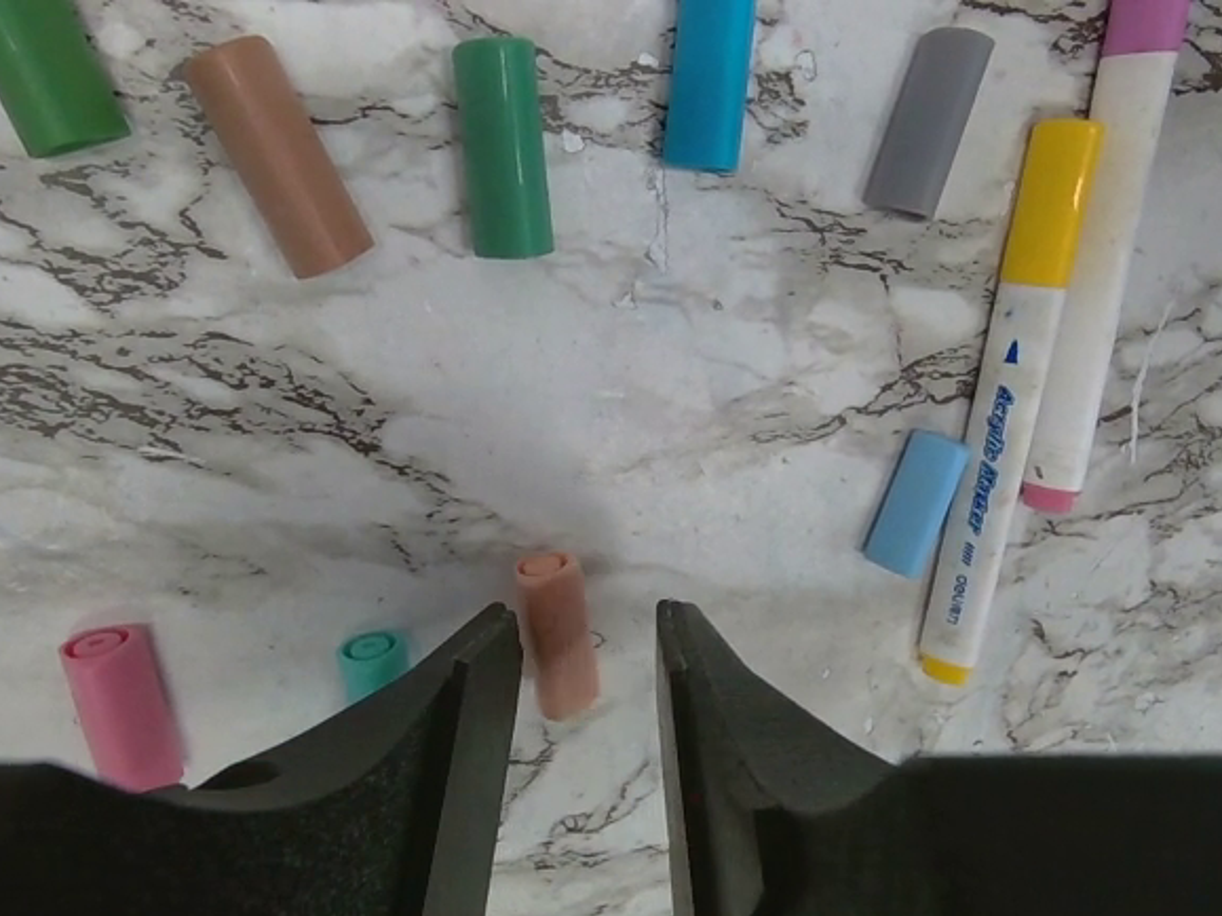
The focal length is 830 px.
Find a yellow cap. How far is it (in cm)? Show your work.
Pixel: (1056, 174)
Edge pixels: (1019, 194), (1083, 209)
Apparent size = √((1083 − 1019)² + (209 − 194)²) = 66 px
True size ≈ 1.2 cm
Distance = focal length × true size / apparent size = 830 × 1.2 / 66 = 15.1 cm
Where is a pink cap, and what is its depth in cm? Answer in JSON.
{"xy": [119, 695], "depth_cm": 13.5}
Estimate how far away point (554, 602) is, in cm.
15.0
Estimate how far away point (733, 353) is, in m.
0.156
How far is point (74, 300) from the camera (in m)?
0.118
